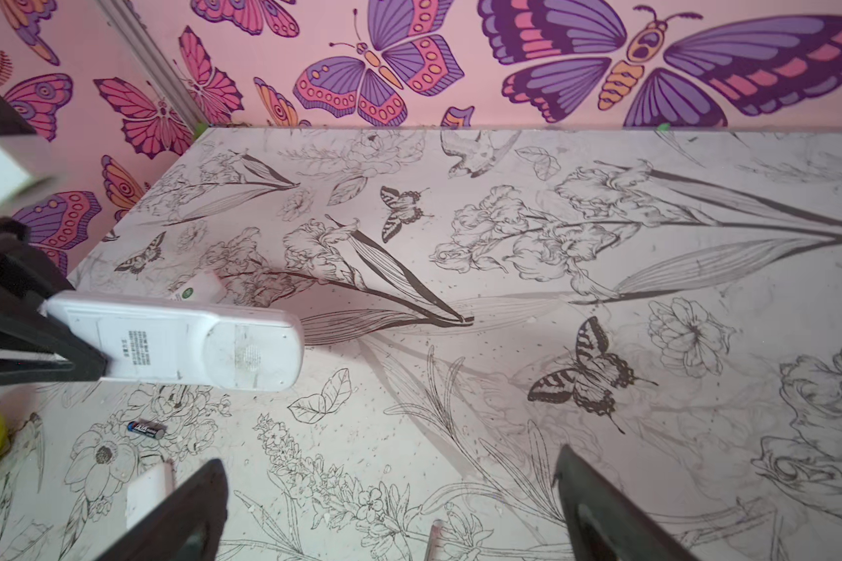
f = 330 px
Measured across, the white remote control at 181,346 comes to 0.05 m.
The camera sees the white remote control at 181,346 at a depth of 0.21 m.
